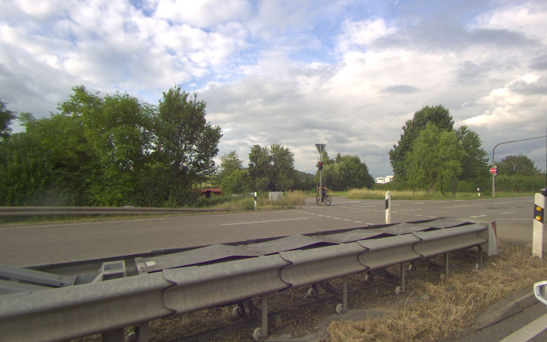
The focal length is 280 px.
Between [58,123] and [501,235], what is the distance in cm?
1995

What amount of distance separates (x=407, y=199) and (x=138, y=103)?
68.5 feet

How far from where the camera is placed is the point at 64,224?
10.3 m

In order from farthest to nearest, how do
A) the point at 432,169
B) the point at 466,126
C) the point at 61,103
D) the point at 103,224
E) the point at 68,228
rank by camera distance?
the point at 466,126
the point at 432,169
the point at 61,103
the point at 103,224
the point at 68,228

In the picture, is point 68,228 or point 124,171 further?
point 124,171

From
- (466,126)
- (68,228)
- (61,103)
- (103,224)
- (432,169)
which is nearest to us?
(68,228)

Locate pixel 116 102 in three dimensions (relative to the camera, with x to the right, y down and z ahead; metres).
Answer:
(-7.94, -3.39, 13.98)

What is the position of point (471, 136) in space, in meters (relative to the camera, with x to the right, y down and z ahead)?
(25.80, -4.65, 36.93)

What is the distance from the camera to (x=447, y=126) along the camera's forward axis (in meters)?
39.2

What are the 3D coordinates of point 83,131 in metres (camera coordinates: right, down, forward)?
(-9.59, -1.98, 13.98)

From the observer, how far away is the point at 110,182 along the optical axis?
16.1 metres

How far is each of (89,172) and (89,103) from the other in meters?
3.54

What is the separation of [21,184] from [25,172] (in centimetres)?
65

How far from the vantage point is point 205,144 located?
60.5 ft

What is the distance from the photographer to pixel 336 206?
1716 centimetres

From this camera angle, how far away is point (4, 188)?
1301 cm

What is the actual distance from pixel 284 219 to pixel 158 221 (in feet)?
16.0

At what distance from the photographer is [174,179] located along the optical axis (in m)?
17.0

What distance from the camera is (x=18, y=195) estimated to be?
13068 mm

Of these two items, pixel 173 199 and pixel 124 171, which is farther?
pixel 124 171

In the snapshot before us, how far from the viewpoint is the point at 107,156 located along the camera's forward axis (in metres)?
14.7

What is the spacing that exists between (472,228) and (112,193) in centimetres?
1607

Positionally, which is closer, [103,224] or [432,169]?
[103,224]
